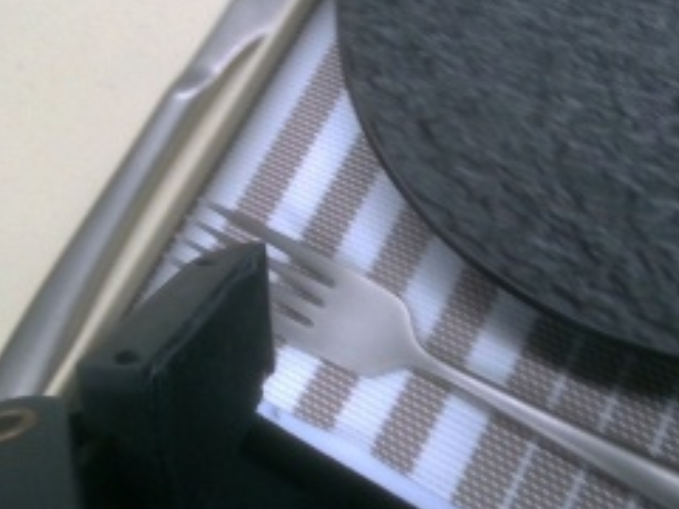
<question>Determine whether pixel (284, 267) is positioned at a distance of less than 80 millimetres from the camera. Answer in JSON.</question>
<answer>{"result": false}</answer>
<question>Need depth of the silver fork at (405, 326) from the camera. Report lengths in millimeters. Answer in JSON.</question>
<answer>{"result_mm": 159}</answer>
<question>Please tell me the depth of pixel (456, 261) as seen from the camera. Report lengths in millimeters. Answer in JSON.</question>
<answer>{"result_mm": 161}</answer>
